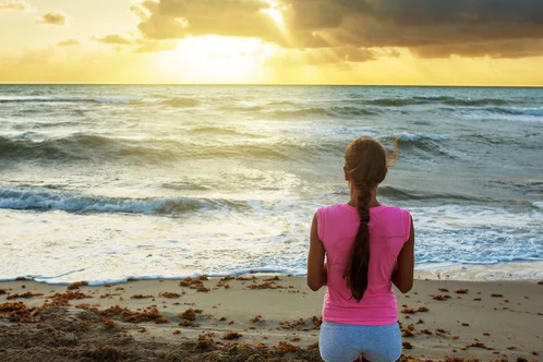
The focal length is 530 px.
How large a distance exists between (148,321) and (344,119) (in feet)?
105

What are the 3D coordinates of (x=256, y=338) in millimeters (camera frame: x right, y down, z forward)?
(-147, 1570, 5252)

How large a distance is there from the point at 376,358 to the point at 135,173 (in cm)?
1607

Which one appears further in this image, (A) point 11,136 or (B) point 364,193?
(A) point 11,136

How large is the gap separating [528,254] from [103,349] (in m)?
7.09

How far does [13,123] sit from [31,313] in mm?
28955

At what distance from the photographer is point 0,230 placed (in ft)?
33.0

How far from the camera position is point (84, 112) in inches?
1533

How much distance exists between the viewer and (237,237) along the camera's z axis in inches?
389

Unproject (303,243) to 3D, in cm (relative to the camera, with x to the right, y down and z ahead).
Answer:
(57, 111, 937)

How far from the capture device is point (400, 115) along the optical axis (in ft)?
132

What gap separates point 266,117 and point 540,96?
5822 centimetres

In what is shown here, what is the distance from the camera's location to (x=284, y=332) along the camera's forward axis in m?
5.47

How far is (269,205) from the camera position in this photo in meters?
12.5

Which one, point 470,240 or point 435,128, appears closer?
point 470,240

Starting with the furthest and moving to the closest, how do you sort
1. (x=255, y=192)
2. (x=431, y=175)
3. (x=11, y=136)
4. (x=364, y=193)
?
(x=11, y=136) > (x=431, y=175) > (x=255, y=192) > (x=364, y=193)

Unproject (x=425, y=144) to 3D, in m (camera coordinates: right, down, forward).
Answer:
(7.35, -1.74, 25.26)

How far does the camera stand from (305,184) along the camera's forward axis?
15.9m

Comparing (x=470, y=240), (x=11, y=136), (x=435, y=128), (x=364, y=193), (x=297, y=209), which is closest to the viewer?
(x=364, y=193)

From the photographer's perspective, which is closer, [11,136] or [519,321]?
[519,321]

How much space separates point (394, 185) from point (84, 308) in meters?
11.4

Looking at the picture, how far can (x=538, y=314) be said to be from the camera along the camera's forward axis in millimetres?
6184

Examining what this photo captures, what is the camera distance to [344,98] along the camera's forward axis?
58569mm
